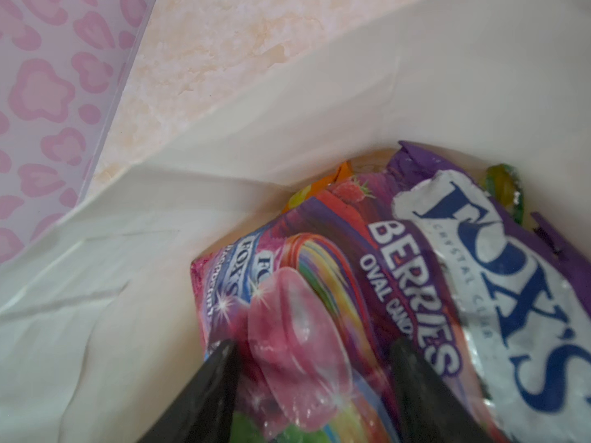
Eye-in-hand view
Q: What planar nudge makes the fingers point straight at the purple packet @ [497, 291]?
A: right: 2.2 inches, up: 1.0 inches
